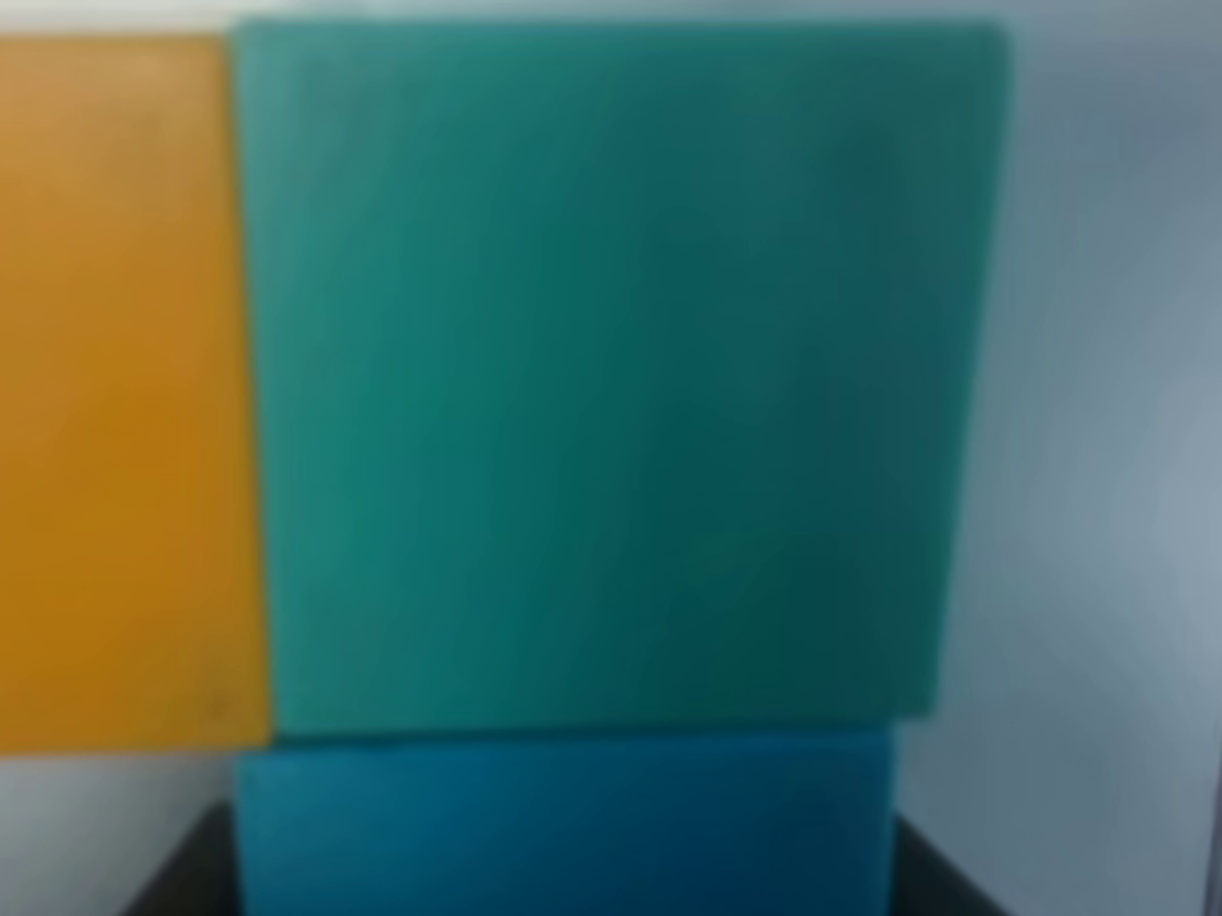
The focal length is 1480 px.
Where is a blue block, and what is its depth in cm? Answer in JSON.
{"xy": [630, 905], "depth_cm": 10.4}
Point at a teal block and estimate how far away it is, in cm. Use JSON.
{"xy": [613, 300], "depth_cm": 9.4}
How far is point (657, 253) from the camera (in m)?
0.093
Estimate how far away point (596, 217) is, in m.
0.092
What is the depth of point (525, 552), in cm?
9.9
